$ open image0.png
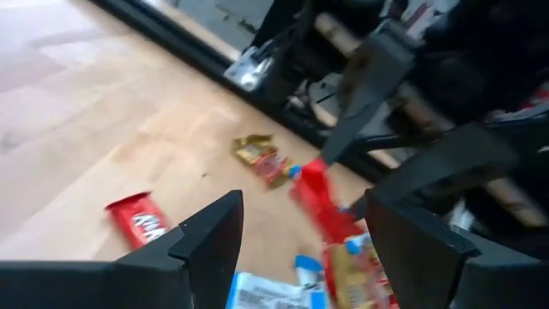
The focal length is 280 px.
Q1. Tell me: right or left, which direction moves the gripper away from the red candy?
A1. right

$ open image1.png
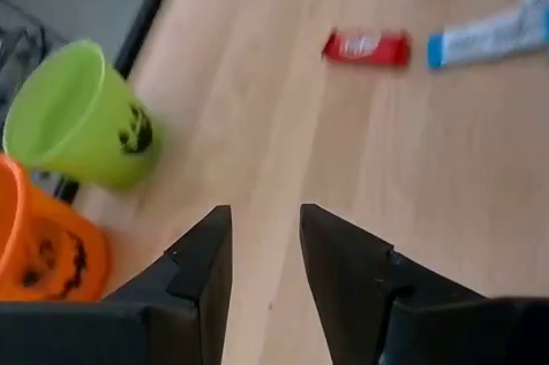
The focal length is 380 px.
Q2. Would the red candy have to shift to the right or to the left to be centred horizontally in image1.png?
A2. left

